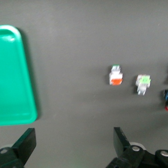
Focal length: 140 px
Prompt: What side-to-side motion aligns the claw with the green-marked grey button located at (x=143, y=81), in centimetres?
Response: Right: 20.6 cm

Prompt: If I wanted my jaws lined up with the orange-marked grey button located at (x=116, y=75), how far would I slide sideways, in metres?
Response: Right: 0.116 m

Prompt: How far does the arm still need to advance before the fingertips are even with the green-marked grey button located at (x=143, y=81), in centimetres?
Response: 28.8 cm

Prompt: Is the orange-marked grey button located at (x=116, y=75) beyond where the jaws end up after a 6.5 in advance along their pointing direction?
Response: Yes

